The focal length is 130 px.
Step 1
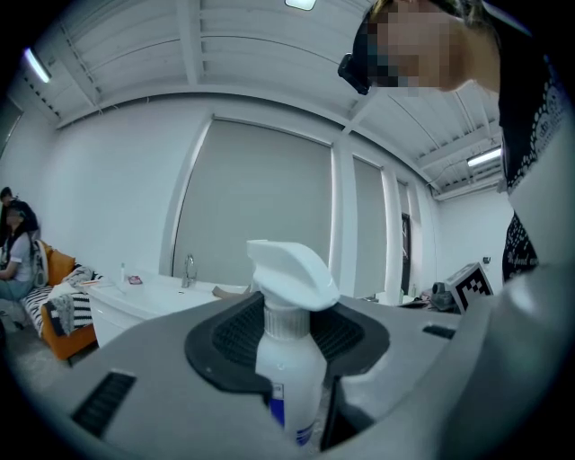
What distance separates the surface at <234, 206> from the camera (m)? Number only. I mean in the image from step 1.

1.20

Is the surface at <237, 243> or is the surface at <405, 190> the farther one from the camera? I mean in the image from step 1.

surface at <405, 190>

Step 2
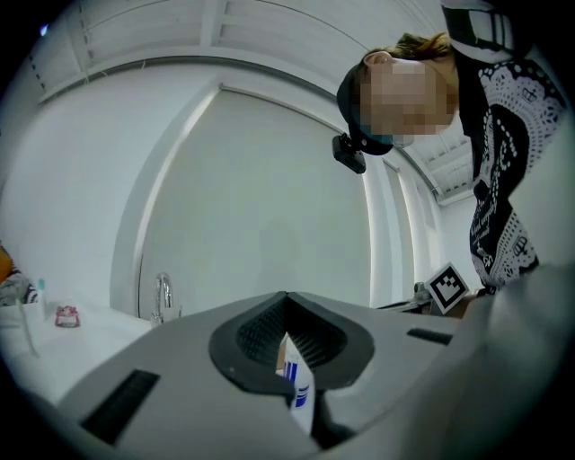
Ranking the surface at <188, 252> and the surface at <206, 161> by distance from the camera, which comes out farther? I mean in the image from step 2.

surface at <206, 161>

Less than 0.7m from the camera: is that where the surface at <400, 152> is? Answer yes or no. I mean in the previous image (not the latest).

No.

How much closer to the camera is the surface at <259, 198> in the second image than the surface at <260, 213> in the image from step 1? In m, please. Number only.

0.49

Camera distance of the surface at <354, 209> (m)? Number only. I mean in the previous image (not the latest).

1.43

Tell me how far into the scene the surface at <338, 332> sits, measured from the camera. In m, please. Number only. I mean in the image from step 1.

0.06

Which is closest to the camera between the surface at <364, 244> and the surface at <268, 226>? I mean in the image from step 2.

surface at <268, 226>

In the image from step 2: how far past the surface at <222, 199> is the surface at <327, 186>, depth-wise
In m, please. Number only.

0.32

